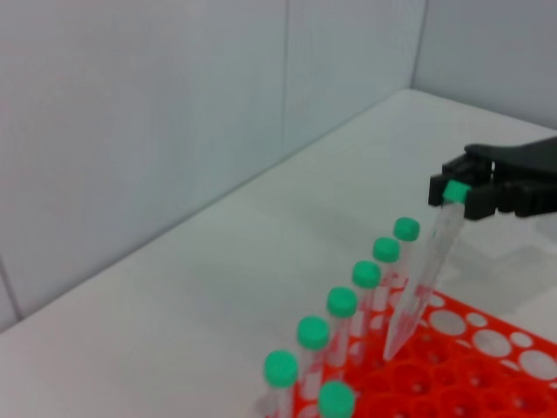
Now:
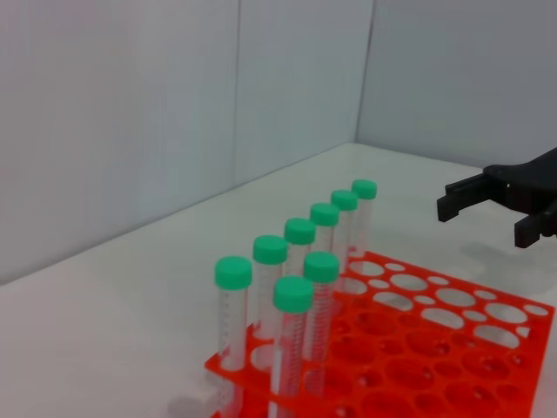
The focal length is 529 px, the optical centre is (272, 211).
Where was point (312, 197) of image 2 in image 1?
[361, 172]
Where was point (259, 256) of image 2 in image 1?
[303, 343]
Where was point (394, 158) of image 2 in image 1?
[451, 111]
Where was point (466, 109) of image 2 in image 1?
[534, 60]
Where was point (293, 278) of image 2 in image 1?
[333, 385]
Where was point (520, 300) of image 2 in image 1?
[553, 344]
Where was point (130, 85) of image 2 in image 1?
[182, 94]
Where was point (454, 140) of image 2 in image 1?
[518, 93]
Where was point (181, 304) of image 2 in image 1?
[234, 317]
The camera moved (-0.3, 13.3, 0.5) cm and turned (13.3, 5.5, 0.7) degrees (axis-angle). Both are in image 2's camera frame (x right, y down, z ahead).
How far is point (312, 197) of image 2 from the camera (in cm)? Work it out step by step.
Match in image 1: (361, 172)
Lens distortion: small
Corrected for the turn = (361, 172) rotated by (-13.3, -5.5, -0.7) degrees = (310, 295)
Shift in y = 295 - 197 = 98 px
Pixels from centre = 295 - 211 = 84 px
Depth = (focal length × move down - pixels from centre × move ahead) / shift = (529 × 13.3 - 84 × 0.5) / 98 = (7035.7 - 42) / 98 = 6993.7 / 98 = 71.4 cm
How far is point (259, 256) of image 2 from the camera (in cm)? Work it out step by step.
Match in image 1: (303, 343)
Lens distortion: small
Corrected for the turn = (303, 343) rotated by (-13.3, -5.5, -0.7) degrees = (255, 484)
Shift in y = 484 - 256 = 228 px
Pixels from centre = 484 - 211 = 273 px
Depth = (focal length × move down - pixels from centre × move ahead) / shift = (529 × 13.3 - 273 × 0.5) / 228 = (7035.7 - 136.5) / 228 = 6899.2 / 228 = 30.3 cm
